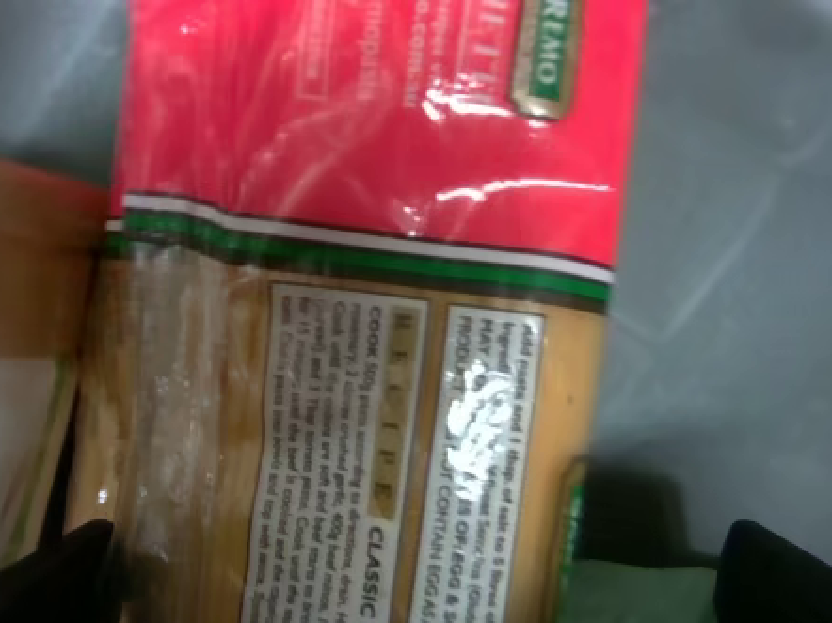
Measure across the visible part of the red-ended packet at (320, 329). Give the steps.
Real size ≈ 7.1 cm
Edge pixels: (96, 301), (597, 364)
Apparent size = √((597 - 96)² + (364 - 301)²) = 505 px
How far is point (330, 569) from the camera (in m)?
0.072
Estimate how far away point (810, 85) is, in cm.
10.6
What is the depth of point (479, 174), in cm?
7.1
